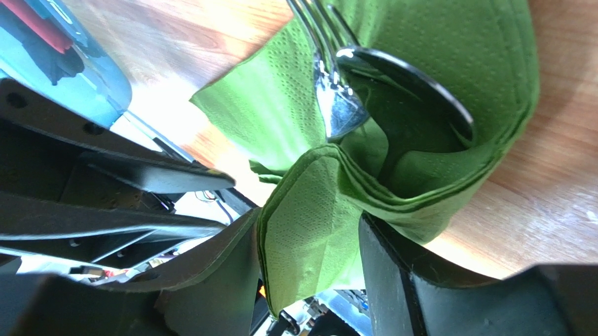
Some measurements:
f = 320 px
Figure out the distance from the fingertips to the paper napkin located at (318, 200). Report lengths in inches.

0.6 in

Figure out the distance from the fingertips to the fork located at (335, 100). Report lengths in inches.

2.5 in

